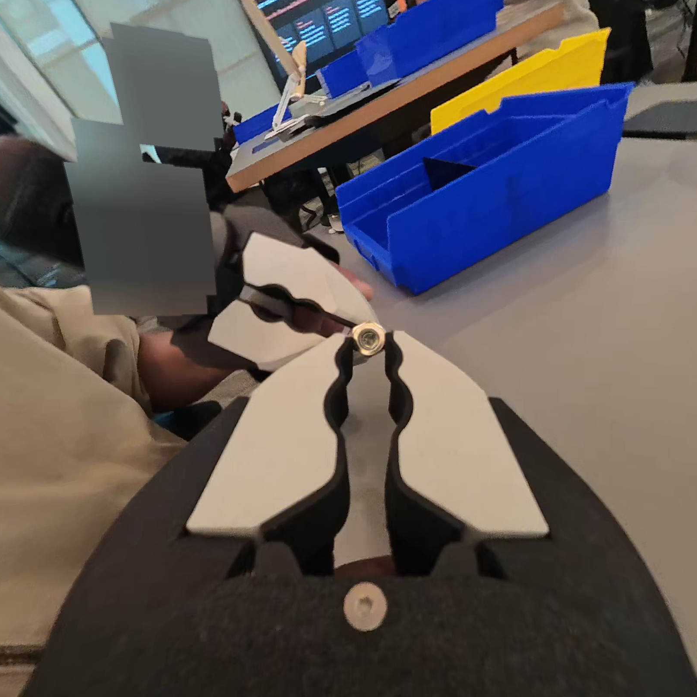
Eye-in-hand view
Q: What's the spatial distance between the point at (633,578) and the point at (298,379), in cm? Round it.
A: About 8 cm, straight-line.
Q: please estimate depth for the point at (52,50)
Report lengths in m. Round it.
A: About 3.82 m from the camera.
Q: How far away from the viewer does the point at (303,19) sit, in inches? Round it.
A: Around 122 in.
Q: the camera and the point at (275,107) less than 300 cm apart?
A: Yes.
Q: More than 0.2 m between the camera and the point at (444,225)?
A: Yes.
